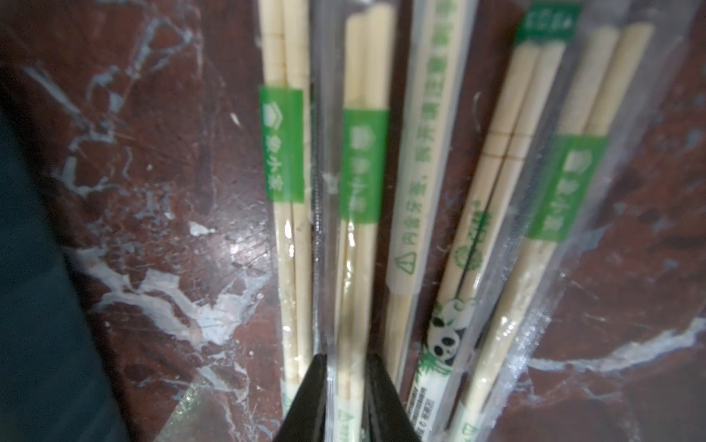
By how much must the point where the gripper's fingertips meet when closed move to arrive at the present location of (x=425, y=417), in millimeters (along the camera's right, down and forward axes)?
(34, 28, 12)

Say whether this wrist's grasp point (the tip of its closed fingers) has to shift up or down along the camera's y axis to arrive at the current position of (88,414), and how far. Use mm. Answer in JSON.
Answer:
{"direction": "down", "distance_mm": 19}

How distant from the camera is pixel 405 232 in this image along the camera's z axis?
0.236 feet

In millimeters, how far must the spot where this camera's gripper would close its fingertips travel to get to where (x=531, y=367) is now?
77

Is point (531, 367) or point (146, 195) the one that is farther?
point (531, 367)

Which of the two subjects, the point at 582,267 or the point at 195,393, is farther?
the point at 195,393

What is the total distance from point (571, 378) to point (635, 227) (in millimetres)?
65

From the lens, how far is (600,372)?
10.2cm

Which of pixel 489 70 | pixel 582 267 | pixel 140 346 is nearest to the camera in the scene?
pixel 489 70

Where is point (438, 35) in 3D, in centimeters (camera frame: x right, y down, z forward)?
(2.0, -3.7, 5.3)

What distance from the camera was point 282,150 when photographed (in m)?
0.065

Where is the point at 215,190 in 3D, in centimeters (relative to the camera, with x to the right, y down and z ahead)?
(-4.0, -0.9, 7.6)

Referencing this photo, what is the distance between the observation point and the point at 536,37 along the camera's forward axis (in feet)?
0.176

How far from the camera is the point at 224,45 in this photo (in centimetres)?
6.1

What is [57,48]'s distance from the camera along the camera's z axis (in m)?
0.063

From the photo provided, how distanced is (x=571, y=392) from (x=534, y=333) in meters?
0.044

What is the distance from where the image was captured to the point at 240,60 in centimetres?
6.2

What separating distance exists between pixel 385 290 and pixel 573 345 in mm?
78

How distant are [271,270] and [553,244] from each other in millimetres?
89

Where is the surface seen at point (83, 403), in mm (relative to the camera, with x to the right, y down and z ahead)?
(-99, 64, 93)

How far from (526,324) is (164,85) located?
0.437 feet

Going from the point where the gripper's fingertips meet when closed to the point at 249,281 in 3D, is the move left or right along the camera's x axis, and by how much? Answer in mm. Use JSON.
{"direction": "left", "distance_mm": 35}

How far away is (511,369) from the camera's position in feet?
0.323

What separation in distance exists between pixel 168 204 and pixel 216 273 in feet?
0.087

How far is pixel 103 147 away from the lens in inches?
2.84

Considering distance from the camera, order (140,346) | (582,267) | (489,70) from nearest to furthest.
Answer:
(489,70) < (582,267) < (140,346)

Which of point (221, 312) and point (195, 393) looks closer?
point (221, 312)
